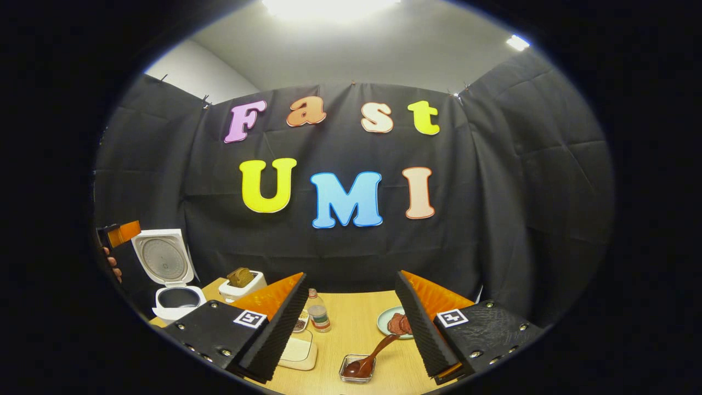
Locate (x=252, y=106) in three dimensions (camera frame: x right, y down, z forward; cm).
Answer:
(-61.5, -66.5, 80.2)

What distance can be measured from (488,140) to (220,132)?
152.9 cm

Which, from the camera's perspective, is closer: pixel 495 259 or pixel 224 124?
pixel 495 259

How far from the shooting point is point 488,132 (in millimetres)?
672

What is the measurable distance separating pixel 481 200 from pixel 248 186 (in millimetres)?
1243

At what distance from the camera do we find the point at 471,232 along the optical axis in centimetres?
78.0

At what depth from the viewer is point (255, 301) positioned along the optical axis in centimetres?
8.5

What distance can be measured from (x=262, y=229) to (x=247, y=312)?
85.6cm

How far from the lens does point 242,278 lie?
1.575 ft

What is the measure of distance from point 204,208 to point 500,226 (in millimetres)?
1545

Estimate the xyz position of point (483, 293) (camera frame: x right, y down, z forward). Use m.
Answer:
(0.686, 0.549, 0.594)

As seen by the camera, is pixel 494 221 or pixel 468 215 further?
pixel 468 215

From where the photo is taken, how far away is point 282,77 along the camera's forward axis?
1724 millimetres

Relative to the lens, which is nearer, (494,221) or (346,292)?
(494,221)

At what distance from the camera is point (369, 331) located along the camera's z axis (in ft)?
1.420

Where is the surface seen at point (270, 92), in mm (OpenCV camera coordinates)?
(-533, -805, 844)

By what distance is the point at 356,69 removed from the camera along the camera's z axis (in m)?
1.723

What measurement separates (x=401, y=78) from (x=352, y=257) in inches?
101.03

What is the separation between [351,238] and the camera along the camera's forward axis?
0.833m

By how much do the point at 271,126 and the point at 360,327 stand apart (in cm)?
116.8

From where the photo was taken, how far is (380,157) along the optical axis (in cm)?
86.5
